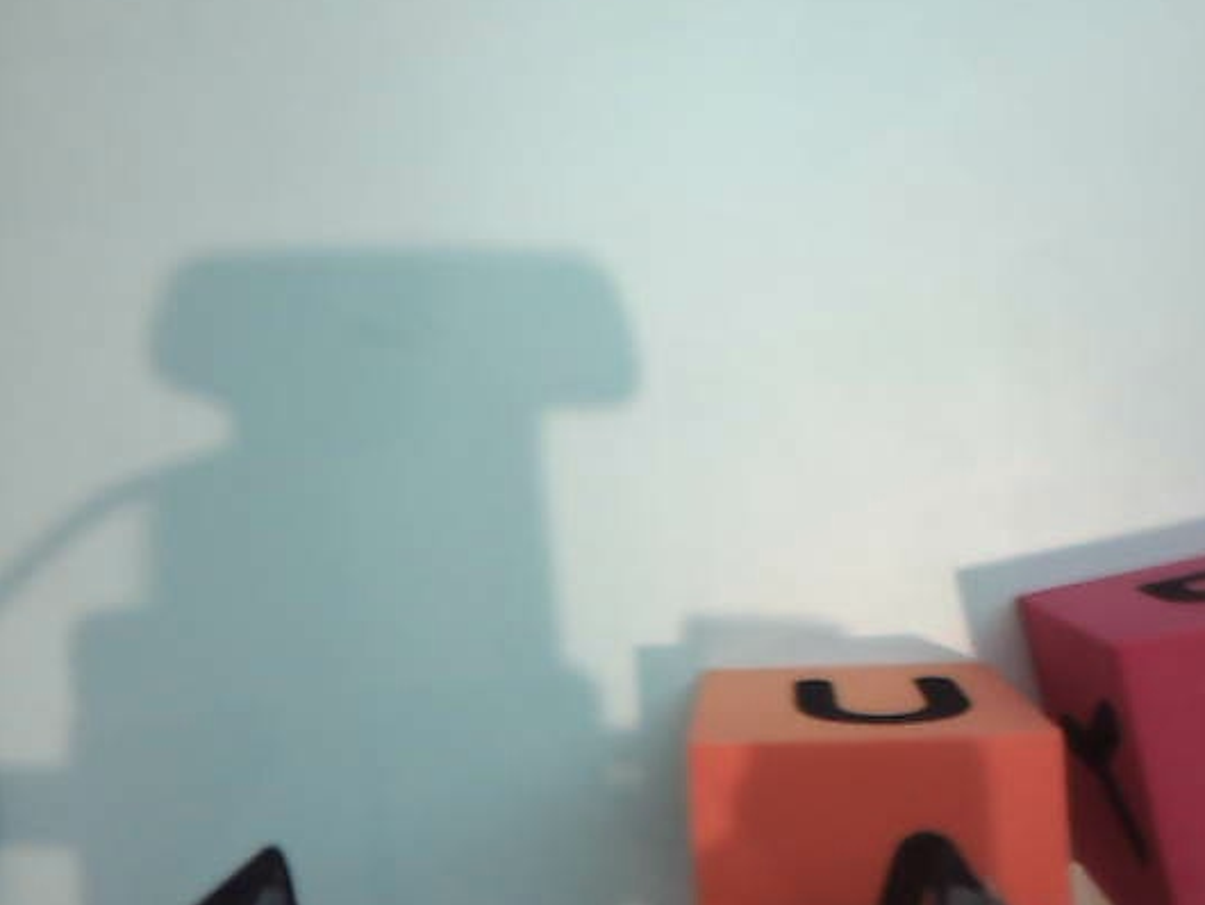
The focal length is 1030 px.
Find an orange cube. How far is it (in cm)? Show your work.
Position in the image: (819, 765)
Opposite edges: (695, 848), (1067, 836)
Apparent span = √((1067 − 695)² + (848 − 836)²) = 372 px
Actual span ≈ 5.0 cm
Distance from the camera = focal length × actual span ÷ apparent span = 1030 × 5.0 ÷ 372 = 13.8 cm
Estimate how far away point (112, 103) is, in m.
0.20
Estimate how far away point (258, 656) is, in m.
0.20
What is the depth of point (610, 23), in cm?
19.0
